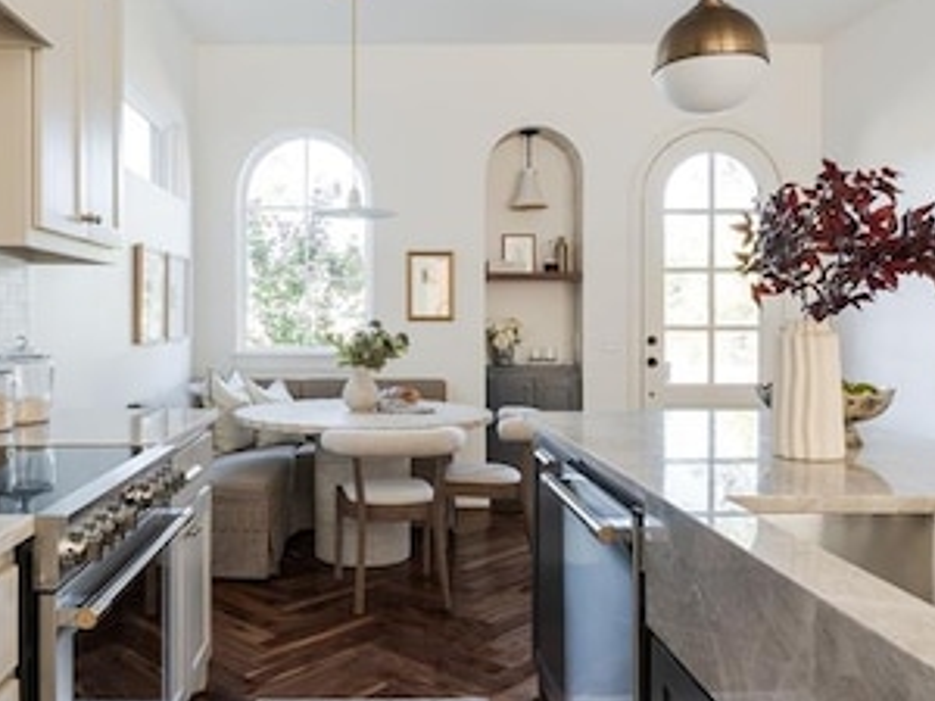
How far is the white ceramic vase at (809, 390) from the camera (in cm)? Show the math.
Opposite edges: (805, 317), (813, 463)
Real span ~ 30.5 cm
Span in the image = sqrt((813 - 805)**2 + (463 - 317)**2) = 146 px
Focal length ~ 870 px
Distance = focal length * real span / span in the image = 870 * 30.5 / 146 = 181.7 cm
